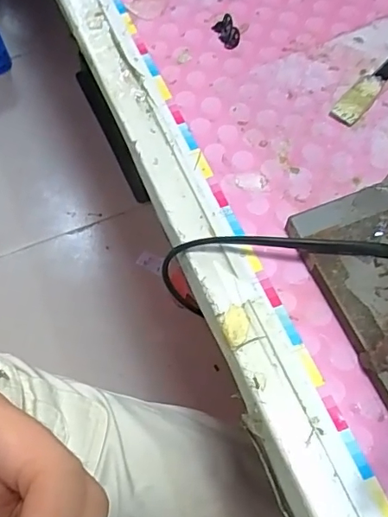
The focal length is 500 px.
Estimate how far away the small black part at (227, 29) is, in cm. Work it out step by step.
Edges: (218, 21), (236, 47)
Real size ≈ 1.9 cm
Size in the image = sqrt((236 - 218)^2 + (47 - 21)^2) = 32 px
Distance from the camera = focal length * real size / size in the image = 500 * 1.9 / 32 = 29.7 cm
